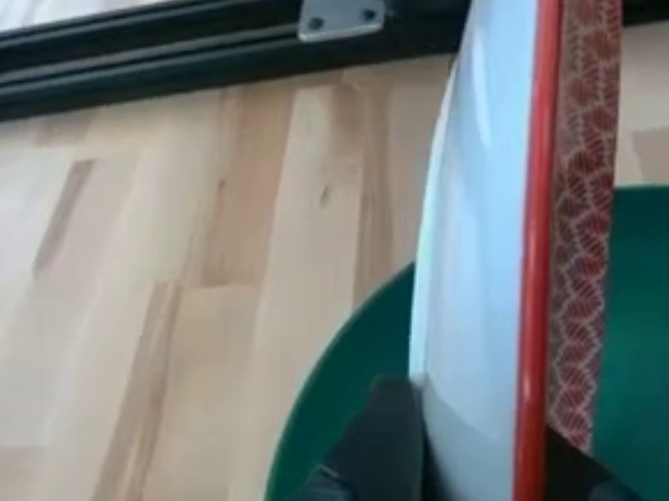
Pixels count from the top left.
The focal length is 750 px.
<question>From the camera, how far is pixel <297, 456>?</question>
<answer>Its depth is about 26.2 centimetres.</answer>
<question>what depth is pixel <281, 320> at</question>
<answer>Pixel <281, 320> sits about 33.1 centimetres away.</answer>
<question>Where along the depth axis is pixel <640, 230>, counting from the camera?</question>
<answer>Roughly 28.2 centimetres.</answer>
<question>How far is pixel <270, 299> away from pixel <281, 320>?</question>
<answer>approx 1.4 centimetres</answer>
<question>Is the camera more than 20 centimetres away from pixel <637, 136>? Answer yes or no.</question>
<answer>yes</answer>
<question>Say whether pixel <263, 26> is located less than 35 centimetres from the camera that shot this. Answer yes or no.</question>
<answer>no</answer>
